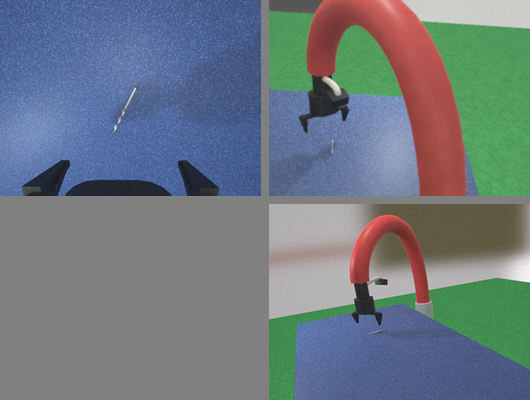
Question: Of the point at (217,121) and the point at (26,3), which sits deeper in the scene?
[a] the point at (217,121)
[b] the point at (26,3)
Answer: [a] the point at (217,121)

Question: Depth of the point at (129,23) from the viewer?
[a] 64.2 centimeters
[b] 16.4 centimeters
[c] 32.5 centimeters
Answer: [b] 16.4 centimeters

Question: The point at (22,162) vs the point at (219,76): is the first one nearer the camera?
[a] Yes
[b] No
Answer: [b] No

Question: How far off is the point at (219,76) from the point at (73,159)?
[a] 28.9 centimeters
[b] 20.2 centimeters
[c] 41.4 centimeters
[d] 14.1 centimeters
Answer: [b] 20.2 centimeters

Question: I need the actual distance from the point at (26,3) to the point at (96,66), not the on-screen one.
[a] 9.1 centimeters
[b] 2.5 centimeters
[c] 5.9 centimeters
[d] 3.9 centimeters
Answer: [a] 9.1 centimeters

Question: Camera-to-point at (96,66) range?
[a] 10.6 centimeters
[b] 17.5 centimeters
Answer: [b] 17.5 centimeters

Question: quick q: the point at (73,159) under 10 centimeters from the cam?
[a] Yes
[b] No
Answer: [b] No

